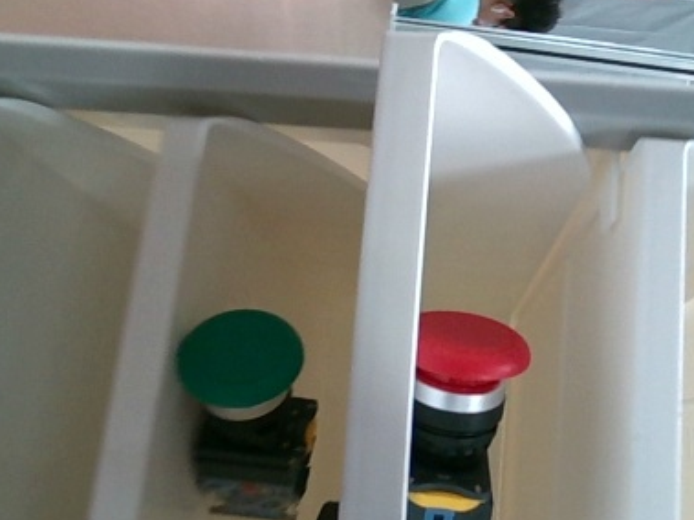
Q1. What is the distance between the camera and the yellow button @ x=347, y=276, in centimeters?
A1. Not in view.

Q2. Is a red-capped button visible?
A2. Yes.

Q3. Find a green-capped button. Give the pixel, then the depth in centimeters.
A3. x=240, y=378, 21.9 cm

